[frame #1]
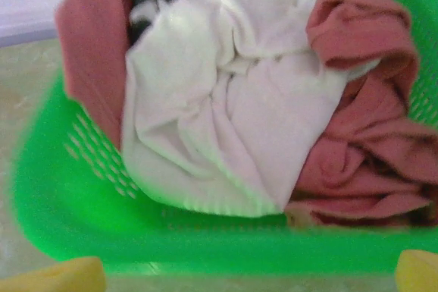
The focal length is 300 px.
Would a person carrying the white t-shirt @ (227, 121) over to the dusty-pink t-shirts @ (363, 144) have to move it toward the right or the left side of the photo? Right
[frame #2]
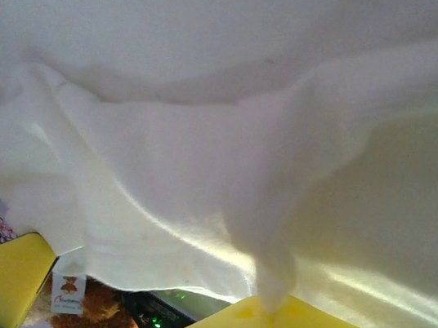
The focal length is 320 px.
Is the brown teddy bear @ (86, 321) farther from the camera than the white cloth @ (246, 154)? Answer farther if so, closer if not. Farther
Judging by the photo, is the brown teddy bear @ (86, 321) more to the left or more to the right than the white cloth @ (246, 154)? Left
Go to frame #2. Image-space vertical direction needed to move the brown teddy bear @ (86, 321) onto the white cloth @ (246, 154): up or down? Up
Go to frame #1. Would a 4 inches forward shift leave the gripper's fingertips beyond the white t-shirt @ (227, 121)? No
